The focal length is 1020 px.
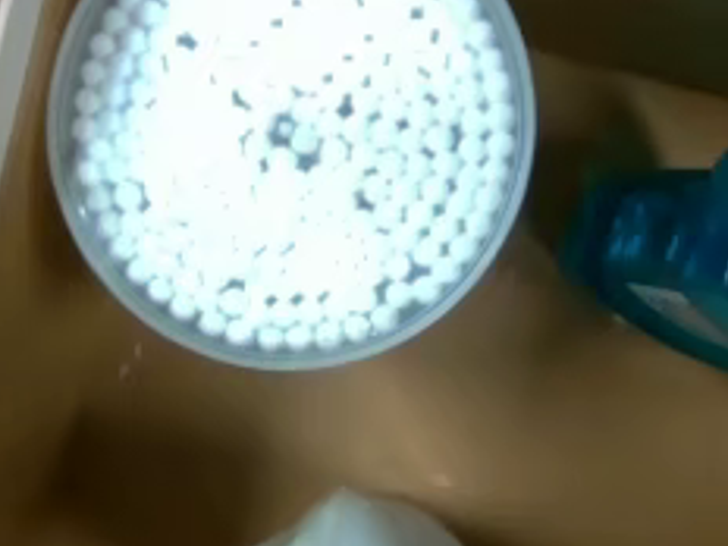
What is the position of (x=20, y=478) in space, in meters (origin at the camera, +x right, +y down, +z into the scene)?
(-0.077, 0.046, 0.218)

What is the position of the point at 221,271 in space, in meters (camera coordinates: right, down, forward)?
(-0.025, 0.000, 0.173)

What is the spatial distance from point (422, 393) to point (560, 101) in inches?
3.02

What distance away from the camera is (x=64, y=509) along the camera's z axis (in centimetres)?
25.3

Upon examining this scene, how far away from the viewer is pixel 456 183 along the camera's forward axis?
172mm

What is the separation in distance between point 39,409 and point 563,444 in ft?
0.410

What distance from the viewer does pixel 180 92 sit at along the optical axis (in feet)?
0.563

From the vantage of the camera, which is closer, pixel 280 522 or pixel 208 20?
pixel 208 20

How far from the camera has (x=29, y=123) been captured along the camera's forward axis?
16.3cm

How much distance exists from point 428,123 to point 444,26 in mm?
16

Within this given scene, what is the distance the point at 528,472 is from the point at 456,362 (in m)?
0.033

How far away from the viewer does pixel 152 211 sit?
6.78 inches

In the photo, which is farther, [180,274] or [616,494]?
[616,494]

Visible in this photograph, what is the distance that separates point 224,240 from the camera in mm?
173

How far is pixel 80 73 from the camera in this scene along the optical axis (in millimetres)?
169

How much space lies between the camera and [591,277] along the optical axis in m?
0.232

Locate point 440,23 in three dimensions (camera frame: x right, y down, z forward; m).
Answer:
(0.012, -0.040, 0.170)

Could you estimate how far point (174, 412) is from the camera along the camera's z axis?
25.2 cm

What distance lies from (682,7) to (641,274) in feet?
0.155

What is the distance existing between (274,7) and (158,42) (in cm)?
2.0

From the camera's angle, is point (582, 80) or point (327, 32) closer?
point (327, 32)
